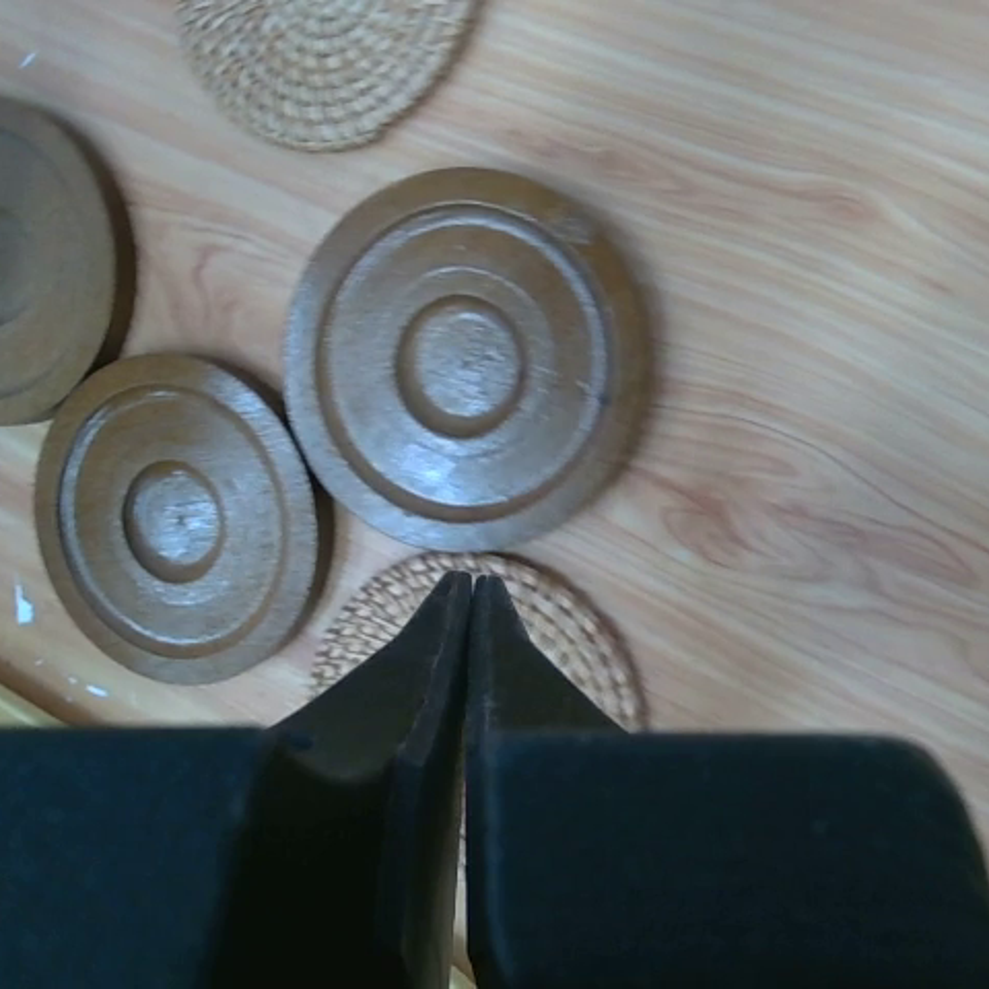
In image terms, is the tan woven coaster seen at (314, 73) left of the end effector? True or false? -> true
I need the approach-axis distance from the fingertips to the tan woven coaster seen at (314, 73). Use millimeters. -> 166 millimetres
